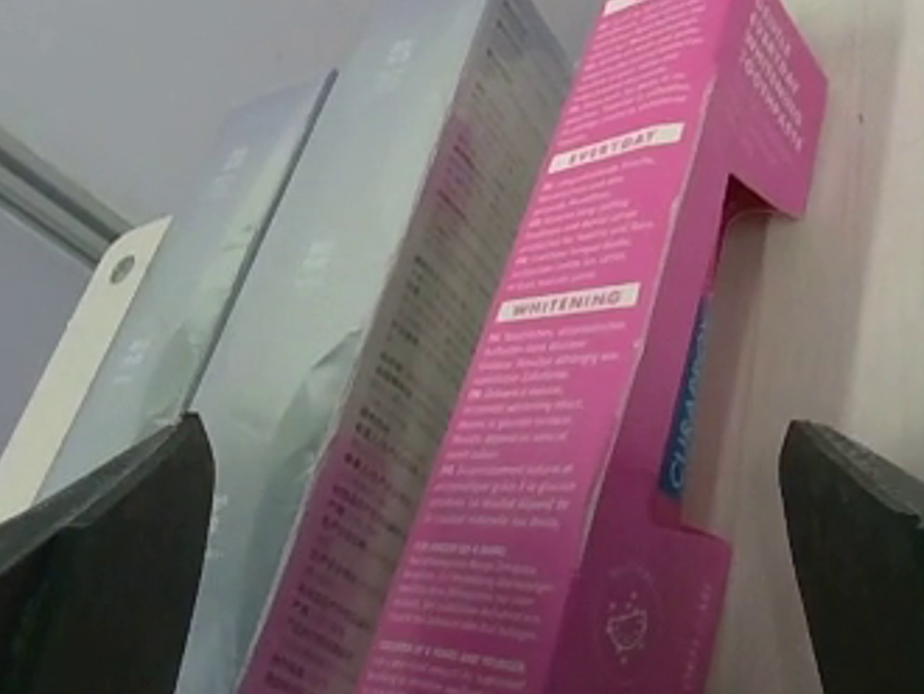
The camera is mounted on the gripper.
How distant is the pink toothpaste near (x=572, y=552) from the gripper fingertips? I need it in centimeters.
1.8 centimeters
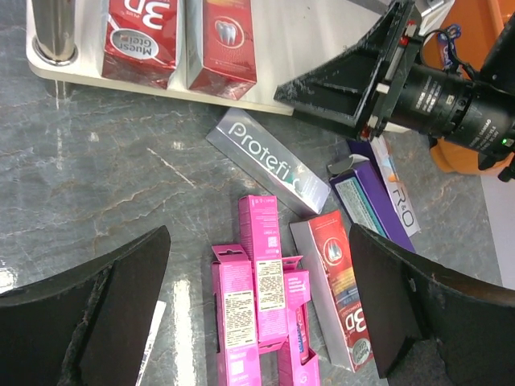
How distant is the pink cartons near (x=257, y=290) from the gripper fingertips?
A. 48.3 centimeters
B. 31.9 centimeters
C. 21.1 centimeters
C
